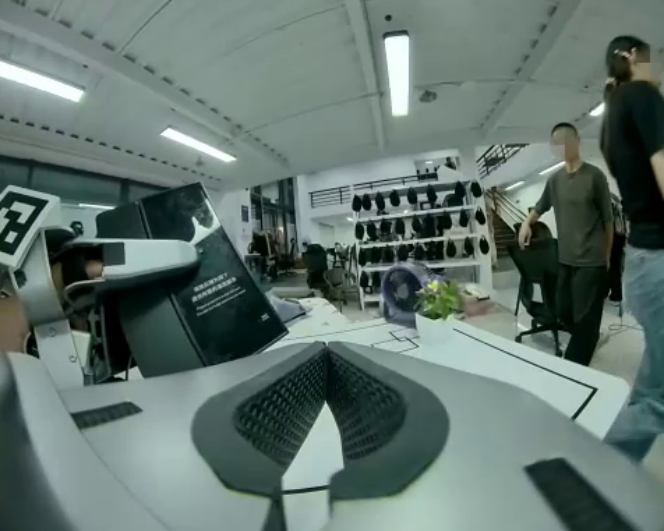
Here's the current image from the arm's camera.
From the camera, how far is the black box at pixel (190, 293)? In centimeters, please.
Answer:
17.9 centimeters
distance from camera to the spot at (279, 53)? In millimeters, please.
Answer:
1363 millimeters
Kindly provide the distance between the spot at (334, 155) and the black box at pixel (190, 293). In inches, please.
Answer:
163.6 inches
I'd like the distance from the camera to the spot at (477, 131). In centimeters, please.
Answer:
286.2 centimeters
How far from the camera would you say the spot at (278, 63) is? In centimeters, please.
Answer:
148.0 centimeters
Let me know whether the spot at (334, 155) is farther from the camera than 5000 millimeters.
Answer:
no
